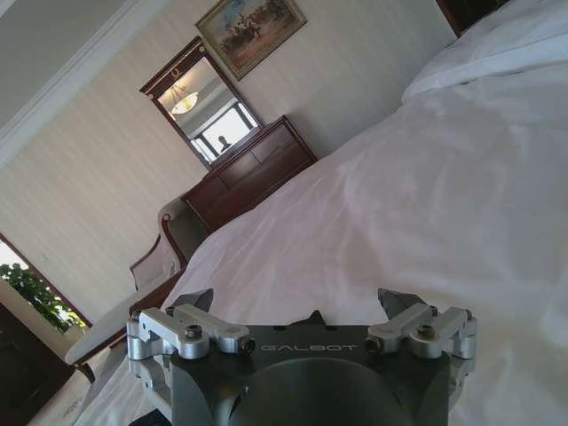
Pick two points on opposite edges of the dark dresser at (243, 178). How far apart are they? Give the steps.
Actual size: about 112.7 cm
Opposite edges: (196, 213), (300, 136)
Size in the image = sqrt((300 - 196)^2 + (213 - 136)^2) = 129 px
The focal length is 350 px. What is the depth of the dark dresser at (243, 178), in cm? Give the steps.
Distance from the camera = focal length * actual size / size in the image = 350 * 112.7 / 129 = 305.8 cm
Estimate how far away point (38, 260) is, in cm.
387.4
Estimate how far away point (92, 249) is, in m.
3.79
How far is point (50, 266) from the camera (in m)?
3.89
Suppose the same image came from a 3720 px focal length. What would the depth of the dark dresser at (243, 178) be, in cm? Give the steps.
Distance from the camera = focal length * actual size / size in the image = 3720 * 112.7 / 129 = 3250.0 cm
